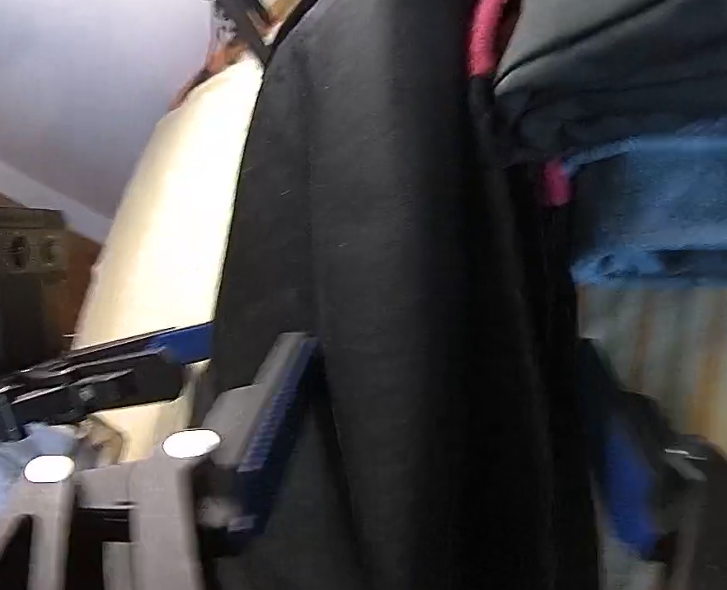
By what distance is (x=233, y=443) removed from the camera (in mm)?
82

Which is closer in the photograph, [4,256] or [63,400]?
[63,400]

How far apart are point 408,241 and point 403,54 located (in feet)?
0.134

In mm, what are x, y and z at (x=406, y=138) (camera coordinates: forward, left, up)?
(94, -8, 30)

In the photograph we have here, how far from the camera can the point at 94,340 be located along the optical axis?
1.639 feet

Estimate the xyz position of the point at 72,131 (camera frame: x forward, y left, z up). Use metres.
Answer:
(1.006, 0.688, 0.346)

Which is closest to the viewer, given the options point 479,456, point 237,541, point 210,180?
point 237,541

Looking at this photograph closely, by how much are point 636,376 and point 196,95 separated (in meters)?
0.538

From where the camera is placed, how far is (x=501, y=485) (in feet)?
0.283

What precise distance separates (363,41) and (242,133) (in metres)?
0.257

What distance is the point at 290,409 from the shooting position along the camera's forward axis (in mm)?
97

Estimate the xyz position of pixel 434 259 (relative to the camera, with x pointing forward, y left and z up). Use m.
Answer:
(0.089, -0.012, 0.006)

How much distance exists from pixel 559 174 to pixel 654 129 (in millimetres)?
33

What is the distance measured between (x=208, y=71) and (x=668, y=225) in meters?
0.580

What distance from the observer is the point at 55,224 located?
0.817 feet

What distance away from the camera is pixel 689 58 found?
0.195 feet

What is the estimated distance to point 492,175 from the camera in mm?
93

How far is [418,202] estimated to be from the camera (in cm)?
9.1

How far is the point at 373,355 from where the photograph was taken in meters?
0.094

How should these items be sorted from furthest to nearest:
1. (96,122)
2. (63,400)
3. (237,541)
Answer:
(96,122), (63,400), (237,541)

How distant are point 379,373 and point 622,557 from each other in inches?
2.75

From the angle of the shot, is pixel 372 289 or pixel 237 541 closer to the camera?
pixel 237 541

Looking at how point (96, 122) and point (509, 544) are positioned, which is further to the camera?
point (96, 122)
